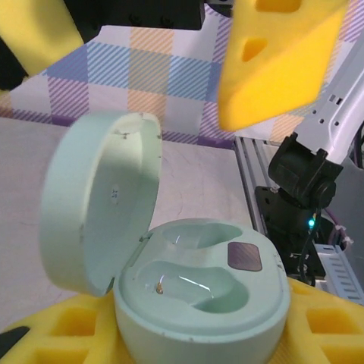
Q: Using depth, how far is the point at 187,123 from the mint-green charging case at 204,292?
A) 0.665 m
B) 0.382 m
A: A
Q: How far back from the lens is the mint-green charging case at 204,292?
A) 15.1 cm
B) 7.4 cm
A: B
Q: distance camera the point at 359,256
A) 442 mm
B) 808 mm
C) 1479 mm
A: A
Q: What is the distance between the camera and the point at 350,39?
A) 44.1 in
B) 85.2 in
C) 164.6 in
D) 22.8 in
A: D
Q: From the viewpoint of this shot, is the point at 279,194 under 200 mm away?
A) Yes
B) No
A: B
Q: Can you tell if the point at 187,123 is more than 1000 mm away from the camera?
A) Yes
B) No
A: B
